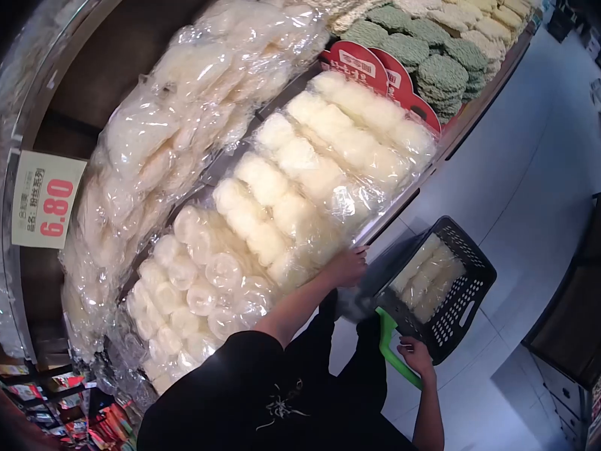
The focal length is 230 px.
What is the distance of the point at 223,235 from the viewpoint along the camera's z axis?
601 mm

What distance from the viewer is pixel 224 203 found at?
25.01 inches

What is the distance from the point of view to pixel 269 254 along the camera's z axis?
0.59 meters

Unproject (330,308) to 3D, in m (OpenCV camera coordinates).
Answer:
(0.183, 0.507, 1.339)

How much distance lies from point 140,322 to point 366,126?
88.3cm

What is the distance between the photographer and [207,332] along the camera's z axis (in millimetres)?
517

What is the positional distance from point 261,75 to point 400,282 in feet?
3.31

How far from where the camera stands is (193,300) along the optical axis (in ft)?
1.76

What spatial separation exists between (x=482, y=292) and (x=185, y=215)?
112.2 centimetres

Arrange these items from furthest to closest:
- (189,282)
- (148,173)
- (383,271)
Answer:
(383,271) > (189,282) > (148,173)

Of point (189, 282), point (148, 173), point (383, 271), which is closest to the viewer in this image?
point (148, 173)

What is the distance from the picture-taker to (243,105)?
51.6cm

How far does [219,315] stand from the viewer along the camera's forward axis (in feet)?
1.72

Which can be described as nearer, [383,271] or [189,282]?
[189,282]

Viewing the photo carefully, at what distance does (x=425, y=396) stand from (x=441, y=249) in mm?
805

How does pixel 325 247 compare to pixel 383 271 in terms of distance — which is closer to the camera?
pixel 325 247

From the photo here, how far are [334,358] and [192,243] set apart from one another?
64.3 centimetres

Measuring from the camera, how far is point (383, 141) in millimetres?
499

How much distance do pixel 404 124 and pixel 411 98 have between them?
0.233 ft

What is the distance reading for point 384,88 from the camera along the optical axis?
1.557ft

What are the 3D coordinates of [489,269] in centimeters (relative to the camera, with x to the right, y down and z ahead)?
(80.1, 17.9, 72.5)

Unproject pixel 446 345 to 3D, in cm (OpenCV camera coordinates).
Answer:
(55.7, 45.6, 66.6)

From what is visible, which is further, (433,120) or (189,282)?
(189,282)
